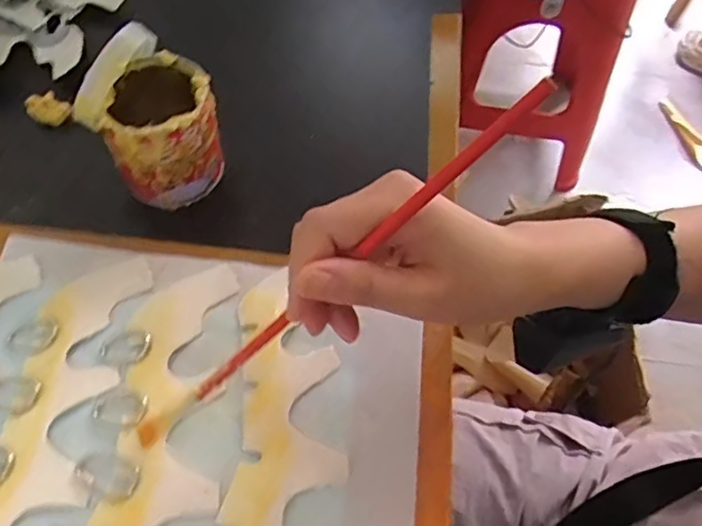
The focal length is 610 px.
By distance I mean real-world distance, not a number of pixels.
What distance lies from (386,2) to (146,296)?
34.4cm

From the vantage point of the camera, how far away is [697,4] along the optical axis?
172.9 centimetres

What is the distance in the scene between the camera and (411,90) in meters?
0.62

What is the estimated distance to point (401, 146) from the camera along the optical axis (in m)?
0.68

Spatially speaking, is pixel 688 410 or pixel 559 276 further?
pixel 688 410

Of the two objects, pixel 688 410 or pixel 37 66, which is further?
pixel 688 410

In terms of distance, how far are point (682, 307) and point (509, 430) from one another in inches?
6.60

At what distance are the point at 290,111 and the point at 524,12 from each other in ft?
2.03

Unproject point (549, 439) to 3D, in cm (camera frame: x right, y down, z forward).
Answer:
(15.6, 13.9, 48.8)

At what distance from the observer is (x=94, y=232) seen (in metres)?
0.39

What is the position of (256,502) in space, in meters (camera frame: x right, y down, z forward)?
(-0.046, 0.117, 0.302)

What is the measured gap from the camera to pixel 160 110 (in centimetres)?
41.2

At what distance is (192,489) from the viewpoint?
1.004 ft

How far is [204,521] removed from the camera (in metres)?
0.30

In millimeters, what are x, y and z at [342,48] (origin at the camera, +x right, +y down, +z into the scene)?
(-8, -214, 608)

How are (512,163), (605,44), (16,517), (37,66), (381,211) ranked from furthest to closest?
(512,163), (605,44), (37,66), (16,517), (381,211)

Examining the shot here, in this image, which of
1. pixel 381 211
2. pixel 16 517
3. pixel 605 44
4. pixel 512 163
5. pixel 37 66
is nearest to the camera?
pixel 381 211

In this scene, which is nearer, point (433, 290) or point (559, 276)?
point (433, 290)

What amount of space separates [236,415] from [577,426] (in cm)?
31.6

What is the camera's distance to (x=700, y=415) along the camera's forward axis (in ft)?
3.90

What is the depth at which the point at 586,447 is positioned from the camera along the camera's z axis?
48.6cm

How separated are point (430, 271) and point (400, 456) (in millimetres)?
111

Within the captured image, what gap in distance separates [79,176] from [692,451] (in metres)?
0.50
